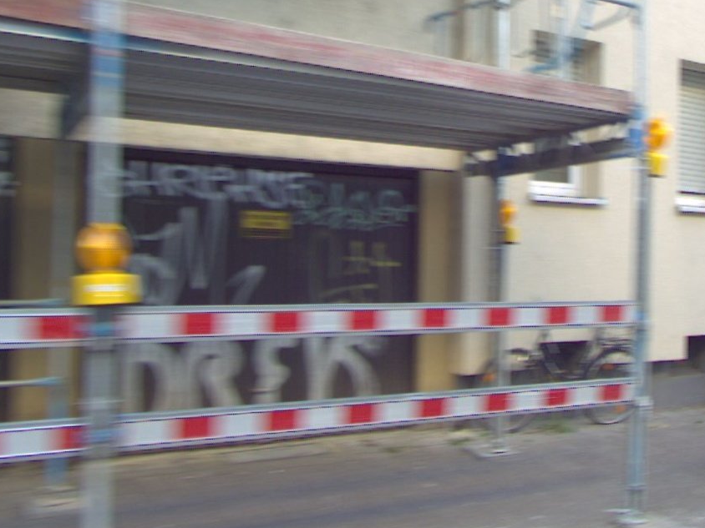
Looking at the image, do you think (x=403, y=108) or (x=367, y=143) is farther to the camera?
(x=367, y=143)

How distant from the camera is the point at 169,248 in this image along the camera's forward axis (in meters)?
6.05

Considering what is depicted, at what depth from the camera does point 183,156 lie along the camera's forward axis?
606 centimetres

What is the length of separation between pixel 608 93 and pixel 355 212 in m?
2.73

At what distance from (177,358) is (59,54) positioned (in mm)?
2577

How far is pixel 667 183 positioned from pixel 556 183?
46.0 inches

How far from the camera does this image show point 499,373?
20.8 feet

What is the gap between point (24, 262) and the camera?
5.53 metres

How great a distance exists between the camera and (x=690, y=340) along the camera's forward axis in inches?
331

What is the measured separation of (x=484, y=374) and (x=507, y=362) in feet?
0.87

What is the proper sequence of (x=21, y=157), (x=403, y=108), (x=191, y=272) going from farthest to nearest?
(x=191, y=272) → (x=21, y=157) → (x=403, y=108)

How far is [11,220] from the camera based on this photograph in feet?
18.2

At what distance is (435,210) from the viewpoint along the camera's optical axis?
6868mm

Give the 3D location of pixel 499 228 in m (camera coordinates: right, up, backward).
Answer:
(1.14, 0.26, -6.24)

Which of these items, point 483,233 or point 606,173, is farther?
point 606,173

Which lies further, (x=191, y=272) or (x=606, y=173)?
(x=606, y=173)

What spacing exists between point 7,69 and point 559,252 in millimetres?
4594

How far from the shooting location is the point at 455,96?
4555 millimetres

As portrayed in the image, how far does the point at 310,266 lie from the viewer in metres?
6.41

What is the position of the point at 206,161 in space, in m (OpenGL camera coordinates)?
(-1.05, 0.72, -6.13)

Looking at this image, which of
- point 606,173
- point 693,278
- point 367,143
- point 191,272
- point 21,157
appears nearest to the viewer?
point 21,157

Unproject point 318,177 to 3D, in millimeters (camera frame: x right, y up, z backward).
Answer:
(-255, 659, -6536)

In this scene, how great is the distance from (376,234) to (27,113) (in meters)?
2.66
